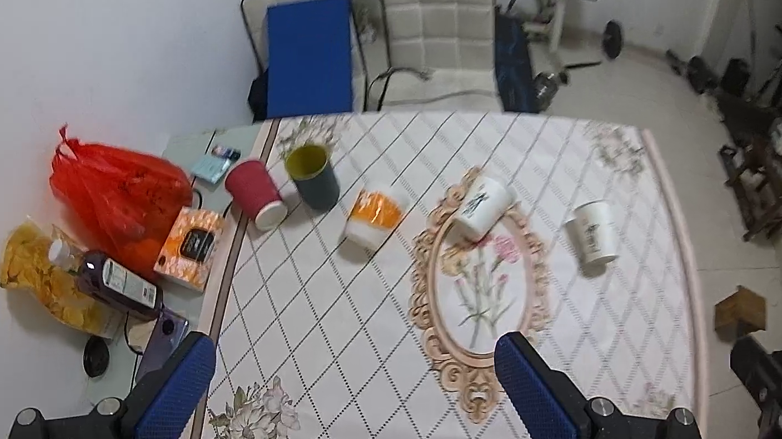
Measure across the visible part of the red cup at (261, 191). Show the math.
True size ≈ 7.5 cm
Edge pixels: (240, 207), (274, 182)
Size in pixels = √((274 − 240)² + (207 − 182)²) = 42 px
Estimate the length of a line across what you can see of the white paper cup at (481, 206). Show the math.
True size ≈ 6.4 cm
Edge pixels: (467, 193), (497, 221)
Size in pixels = √((497 − 467)² + (221 − 193)²) = 41 px
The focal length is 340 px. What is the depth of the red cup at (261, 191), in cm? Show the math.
Distance from the camera = focal length × true size ÷ size in pixels = 340 × 7.5 ÷ 42 = 60.7 cm
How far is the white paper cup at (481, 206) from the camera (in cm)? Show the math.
Distance from the camera = focal length × true size ÷ size in pixels = 340 × 6.4 ÷ 41 = 53.1 cm
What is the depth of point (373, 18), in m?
2.007
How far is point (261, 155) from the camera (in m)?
0.699
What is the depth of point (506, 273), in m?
0.490
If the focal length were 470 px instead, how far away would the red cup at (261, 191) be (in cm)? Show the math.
Distance from the camera = focal length × true size ÷ size in pixels = 470 × 7.5 ÷ 42 = 83.9 cm
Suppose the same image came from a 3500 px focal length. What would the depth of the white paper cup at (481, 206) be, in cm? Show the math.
Distance from the camera = focal length × true size ÷ size in pixels = 3500 × 6.4 ÷ 41 = 546.3 cm
